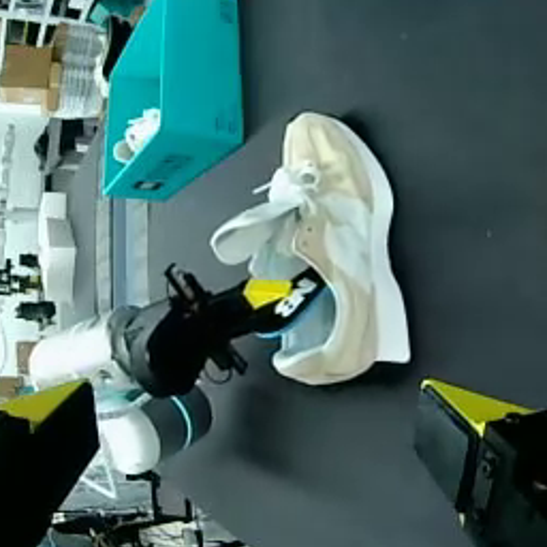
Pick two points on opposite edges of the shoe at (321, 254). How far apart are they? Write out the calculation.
Actual size ≈ 20.3 cm
Endpoints: (278, 171), (377, 360)
Apparent size = √((377 − 278)² + (360 − 171)²) = 213 px
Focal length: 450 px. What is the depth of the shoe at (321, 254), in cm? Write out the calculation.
Distance from the camera = focal length × actual size ÷ apparent size = 450 × 20.3 ÷ 213 = 42.9 cm
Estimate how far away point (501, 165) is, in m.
0.33
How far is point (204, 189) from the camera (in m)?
0.80
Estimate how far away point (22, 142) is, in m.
4.28
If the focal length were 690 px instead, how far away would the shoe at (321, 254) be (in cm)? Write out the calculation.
Distance from the camera = focal length × actual size ÷ apparent size = 690 × 20.3 ÷ 213 = 65.8 cm
